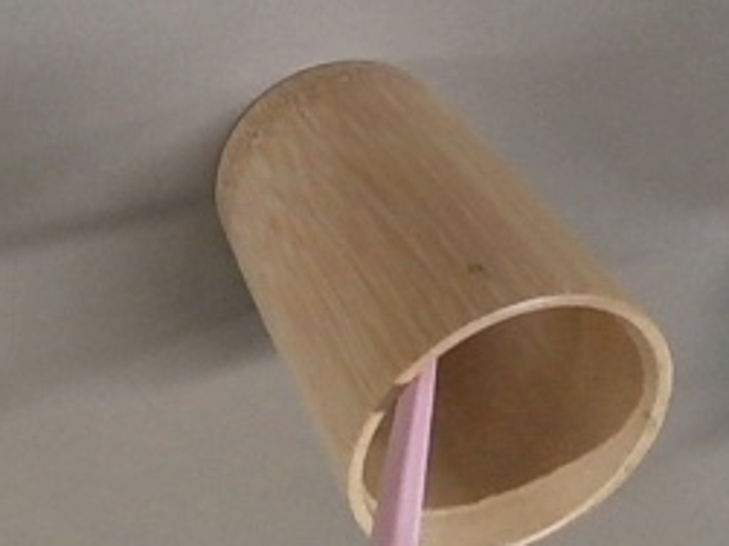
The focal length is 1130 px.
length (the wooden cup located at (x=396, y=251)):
144 millimetres
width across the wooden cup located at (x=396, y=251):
74 millimetres
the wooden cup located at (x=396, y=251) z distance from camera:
258 millimetres
